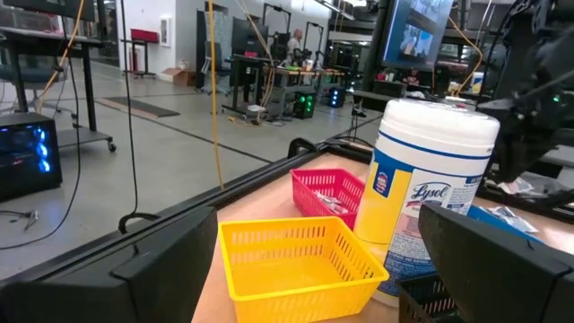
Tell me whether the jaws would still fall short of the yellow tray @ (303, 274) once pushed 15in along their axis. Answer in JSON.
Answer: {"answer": false}
